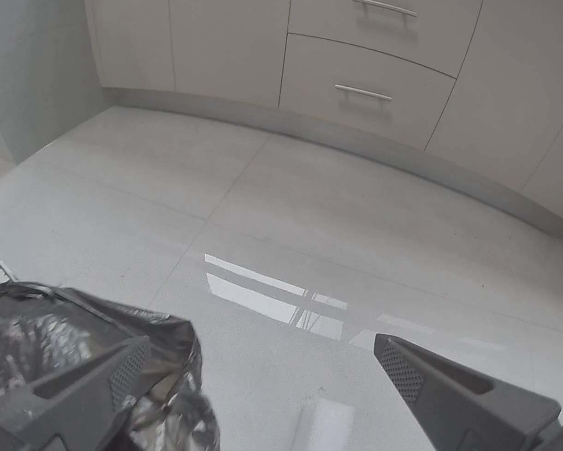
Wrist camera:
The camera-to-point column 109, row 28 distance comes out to 55.9 centimeters.
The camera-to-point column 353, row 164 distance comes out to 72.4 centimeters.
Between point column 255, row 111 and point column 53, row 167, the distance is 68.7 centimeters.
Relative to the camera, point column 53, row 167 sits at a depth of 53.3 centimeters.
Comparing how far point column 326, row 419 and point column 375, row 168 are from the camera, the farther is point column 375, row 168.
